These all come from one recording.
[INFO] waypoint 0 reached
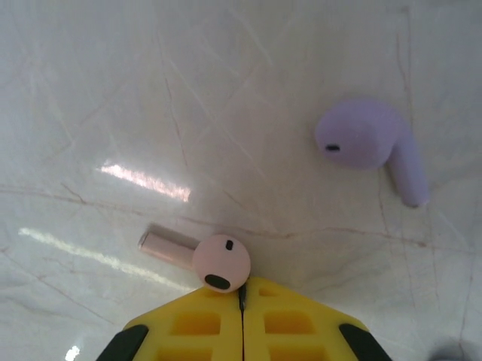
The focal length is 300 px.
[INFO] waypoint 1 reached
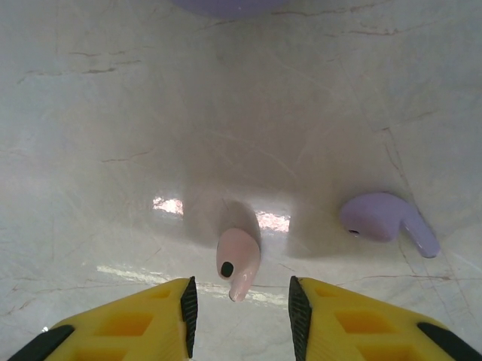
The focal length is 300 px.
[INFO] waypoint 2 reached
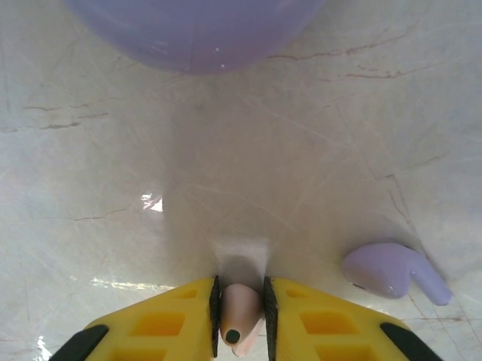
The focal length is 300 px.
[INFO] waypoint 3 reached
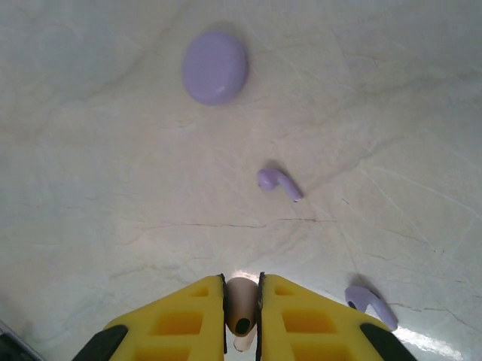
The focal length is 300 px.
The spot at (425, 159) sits 155 millimetres from the camera.
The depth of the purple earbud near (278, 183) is 195 millimetres.
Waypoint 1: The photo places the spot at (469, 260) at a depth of 94 millimetres.
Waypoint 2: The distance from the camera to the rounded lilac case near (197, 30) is 60 millimetres.
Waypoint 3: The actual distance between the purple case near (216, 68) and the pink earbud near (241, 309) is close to 157 millimetres.
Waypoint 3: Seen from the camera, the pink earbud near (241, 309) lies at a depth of 84 millimetres.
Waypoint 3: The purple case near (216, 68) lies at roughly 194 millimetres from the camera.
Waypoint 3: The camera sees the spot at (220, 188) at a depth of 225 millimetres.
